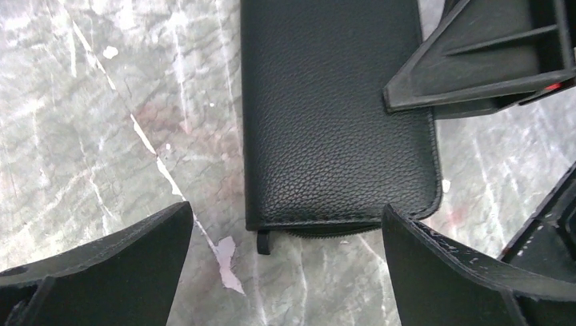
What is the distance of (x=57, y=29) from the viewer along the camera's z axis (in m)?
0.187

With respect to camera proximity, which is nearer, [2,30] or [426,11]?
[2,30]

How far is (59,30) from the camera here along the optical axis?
0.187 metres

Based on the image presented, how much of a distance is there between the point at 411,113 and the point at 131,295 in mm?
154

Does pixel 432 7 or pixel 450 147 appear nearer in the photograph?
pixel 450 147

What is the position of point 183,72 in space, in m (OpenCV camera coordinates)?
(-0.061, -0.053, 0.207)

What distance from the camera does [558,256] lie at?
11.54 inches

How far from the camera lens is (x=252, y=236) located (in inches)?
7.79

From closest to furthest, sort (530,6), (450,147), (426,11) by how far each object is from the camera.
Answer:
1. (530,6)
2. (450,147)
3. (426,11)

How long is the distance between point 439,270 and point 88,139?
0.568ft

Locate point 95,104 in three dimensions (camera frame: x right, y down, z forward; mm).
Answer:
(-101, -31, 185)

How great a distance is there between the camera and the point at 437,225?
251mm

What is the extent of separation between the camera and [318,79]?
186 mm

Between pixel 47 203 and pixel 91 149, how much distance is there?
32 millimetres

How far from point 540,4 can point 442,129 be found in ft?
0.414

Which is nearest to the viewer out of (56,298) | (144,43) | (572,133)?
(56,298)

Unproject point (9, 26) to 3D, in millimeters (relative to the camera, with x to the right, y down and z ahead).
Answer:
(-140, -68, 179)

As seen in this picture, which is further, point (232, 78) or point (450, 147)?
point (450, 147)

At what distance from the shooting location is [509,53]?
169 mm

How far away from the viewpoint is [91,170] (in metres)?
0.176

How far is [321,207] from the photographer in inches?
6.73
